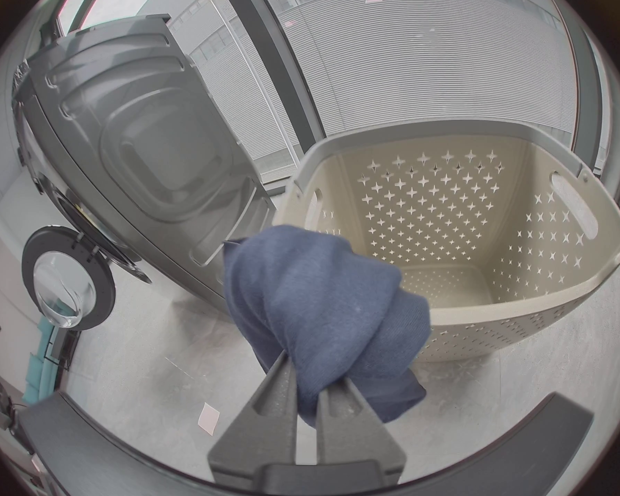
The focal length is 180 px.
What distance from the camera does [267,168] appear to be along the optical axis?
98.7 centimetres

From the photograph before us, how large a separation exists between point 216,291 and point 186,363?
39.0 cm

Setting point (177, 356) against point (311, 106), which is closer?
point (177, 356)

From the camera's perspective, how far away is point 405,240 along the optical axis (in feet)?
1.218

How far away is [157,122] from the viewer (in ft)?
0.748

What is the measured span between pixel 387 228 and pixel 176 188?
427 mm

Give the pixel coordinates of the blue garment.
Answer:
(315, 299)

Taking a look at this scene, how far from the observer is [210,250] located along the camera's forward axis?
35.9 centimetres

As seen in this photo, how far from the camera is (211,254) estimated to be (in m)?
0.361

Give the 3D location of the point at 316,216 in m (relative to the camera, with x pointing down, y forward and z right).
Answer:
(-0.042, 0.237, 0.009)

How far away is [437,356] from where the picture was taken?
23.8 cm

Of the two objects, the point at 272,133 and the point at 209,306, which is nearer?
the point at 209,306

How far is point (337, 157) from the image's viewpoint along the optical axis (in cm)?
25.6

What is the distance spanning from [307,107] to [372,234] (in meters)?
0.560

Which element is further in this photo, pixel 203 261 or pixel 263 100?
pixel 263 100

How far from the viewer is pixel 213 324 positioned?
54.6 cm

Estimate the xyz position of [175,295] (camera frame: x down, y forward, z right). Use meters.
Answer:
(0.144, 0.452, -0.410)

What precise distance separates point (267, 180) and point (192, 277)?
88.9cm

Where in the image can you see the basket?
[455,126]
